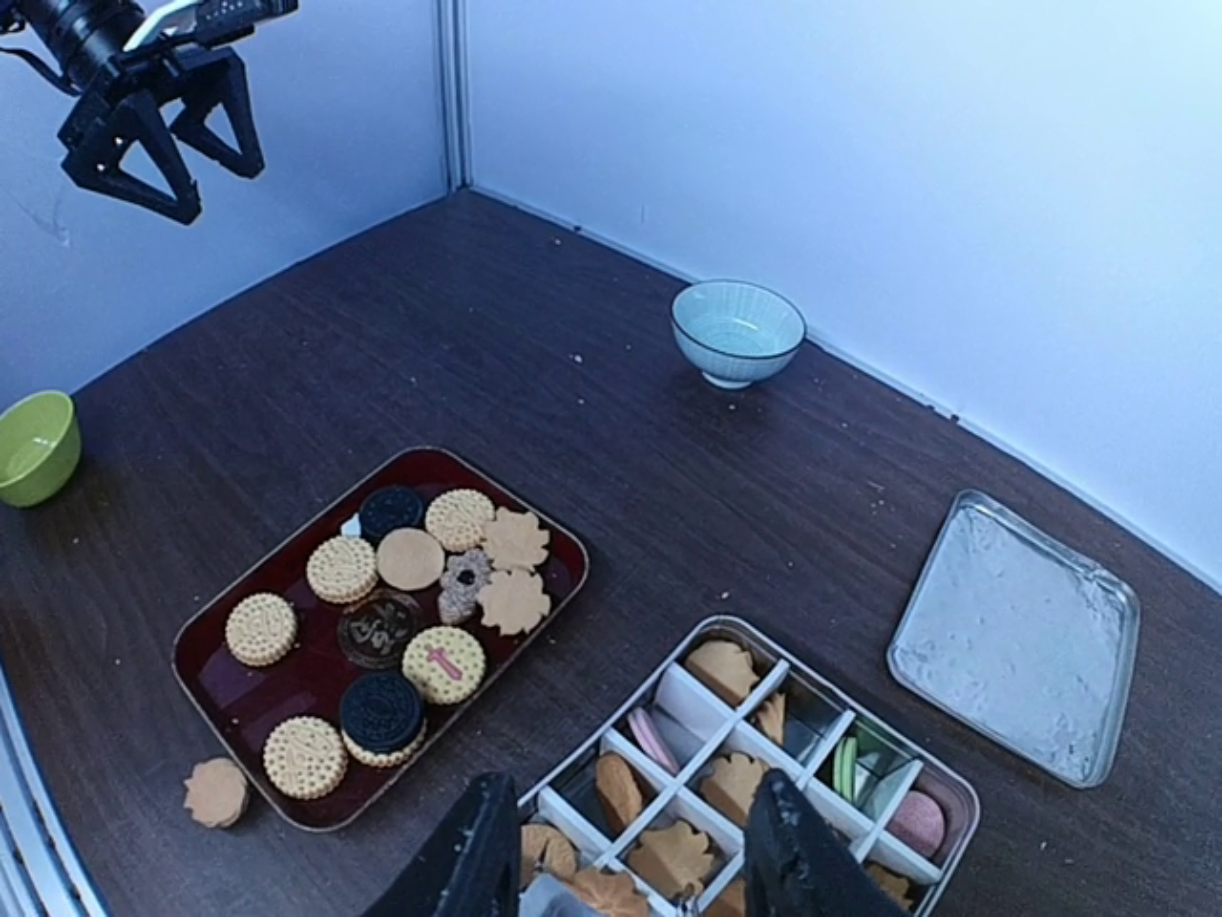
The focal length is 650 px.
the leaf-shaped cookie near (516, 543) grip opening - 4.0 cm
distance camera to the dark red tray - 31.9 cm
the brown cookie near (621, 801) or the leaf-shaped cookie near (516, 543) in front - the brown cookie
